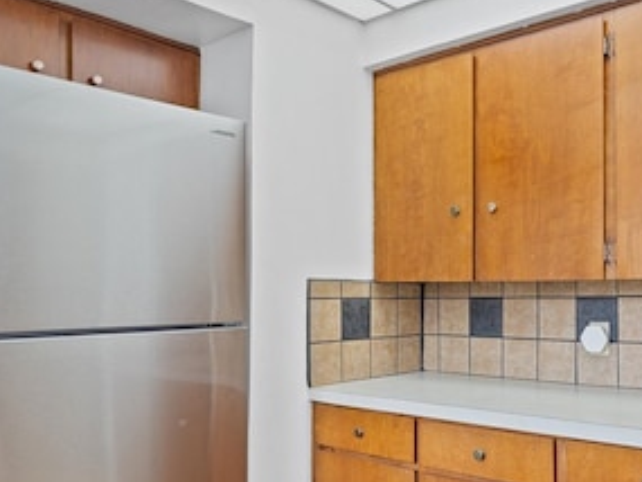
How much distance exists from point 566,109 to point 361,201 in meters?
0.87

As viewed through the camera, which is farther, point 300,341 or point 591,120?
point 300,341

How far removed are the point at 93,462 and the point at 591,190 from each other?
5.06 ft

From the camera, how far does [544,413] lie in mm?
1735

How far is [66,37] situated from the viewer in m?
2.26

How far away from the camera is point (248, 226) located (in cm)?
224

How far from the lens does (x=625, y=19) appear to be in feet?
6.35

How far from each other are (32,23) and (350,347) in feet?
4.68

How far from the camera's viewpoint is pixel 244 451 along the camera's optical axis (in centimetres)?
201

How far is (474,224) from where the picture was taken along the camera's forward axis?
7.57 feet

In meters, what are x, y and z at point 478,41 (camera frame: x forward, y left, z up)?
(2.34, -0.55, 0.68)

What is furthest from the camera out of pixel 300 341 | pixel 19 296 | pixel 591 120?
pixel 300 341

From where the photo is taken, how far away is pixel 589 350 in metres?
2.23

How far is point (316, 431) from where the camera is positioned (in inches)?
94.2

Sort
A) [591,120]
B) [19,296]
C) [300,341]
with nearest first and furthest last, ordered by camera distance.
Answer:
[19,296] < [591,120] < [300,341]

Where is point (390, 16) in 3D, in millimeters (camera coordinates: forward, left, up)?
(2575, -271, 821)

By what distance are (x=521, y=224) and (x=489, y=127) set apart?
13.9 inches

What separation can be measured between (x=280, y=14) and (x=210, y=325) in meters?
1.11

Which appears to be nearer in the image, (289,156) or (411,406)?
(411,406)

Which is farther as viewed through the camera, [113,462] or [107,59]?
[107,59]

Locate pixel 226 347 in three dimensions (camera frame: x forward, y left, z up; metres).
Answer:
(1.97, 0.25, -0.30)

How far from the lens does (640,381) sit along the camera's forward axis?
2.12 m

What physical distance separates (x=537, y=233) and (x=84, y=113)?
1328 millimetres
